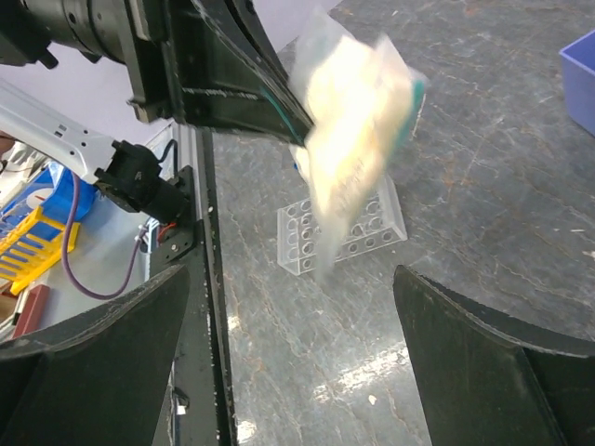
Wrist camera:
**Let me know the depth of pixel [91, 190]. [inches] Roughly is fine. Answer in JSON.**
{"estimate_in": 34}

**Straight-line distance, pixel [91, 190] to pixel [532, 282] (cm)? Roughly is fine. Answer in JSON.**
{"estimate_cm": 90}

